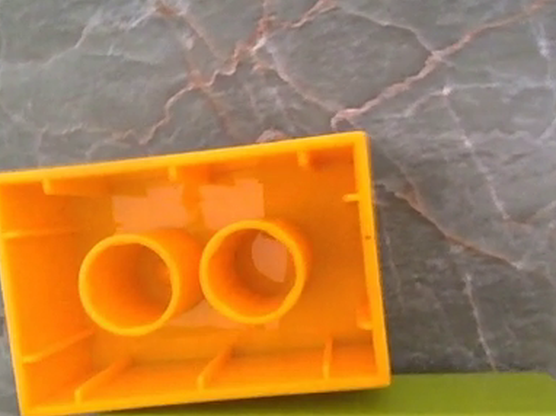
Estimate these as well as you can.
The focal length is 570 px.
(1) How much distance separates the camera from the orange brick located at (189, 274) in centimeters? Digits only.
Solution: 7.8
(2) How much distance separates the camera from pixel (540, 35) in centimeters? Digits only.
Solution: 8.9
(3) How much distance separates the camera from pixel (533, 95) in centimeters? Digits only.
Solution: 8.9
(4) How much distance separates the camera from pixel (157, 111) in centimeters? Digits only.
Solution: 9.6
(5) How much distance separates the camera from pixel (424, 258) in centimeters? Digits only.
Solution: 9.1
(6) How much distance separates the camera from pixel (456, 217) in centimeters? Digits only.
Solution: 9.0
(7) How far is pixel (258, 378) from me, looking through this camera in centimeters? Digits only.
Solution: 7.4
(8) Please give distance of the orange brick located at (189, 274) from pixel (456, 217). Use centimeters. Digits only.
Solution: 4.3
